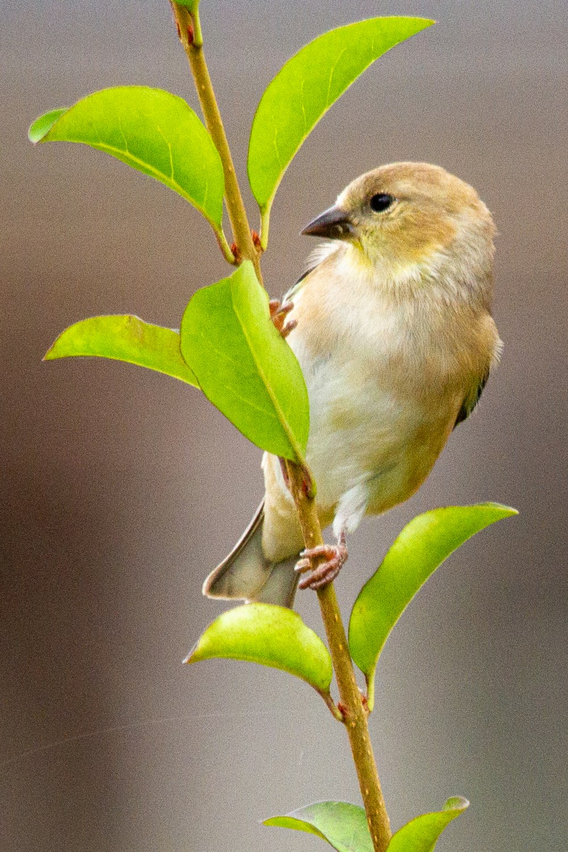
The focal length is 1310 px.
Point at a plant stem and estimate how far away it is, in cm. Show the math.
Location: (296, 471)
Edges: (171, 0), (385, 847)
Size in pixels = sqrt((385 - 171)^2 + (847 - 0)^2) = 874 px
True size ≈ 16.4 cm
Distance = focal length * true size / size in pixels = 1310 * 16.4 / 874 = 24.6 cm
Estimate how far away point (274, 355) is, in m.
0.230
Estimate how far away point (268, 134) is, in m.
0.245
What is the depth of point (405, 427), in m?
0.347
